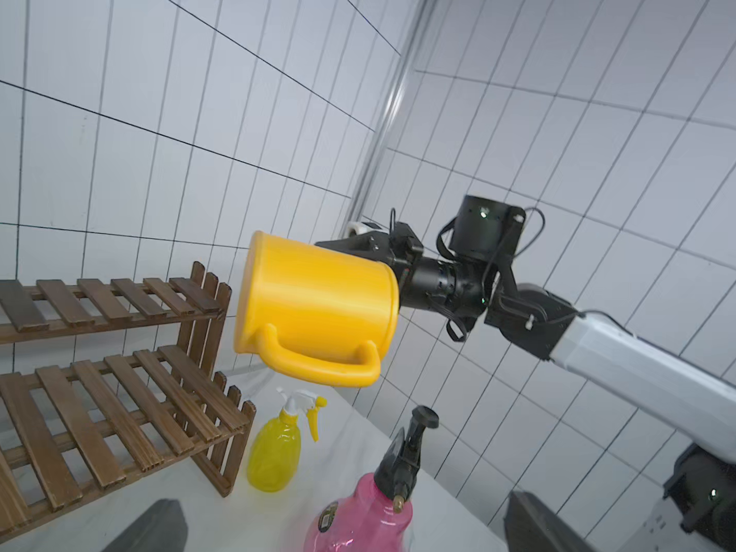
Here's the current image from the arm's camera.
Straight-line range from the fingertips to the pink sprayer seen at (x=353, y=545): 42 centimetres.
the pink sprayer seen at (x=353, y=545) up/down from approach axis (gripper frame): 36 centimetres down.
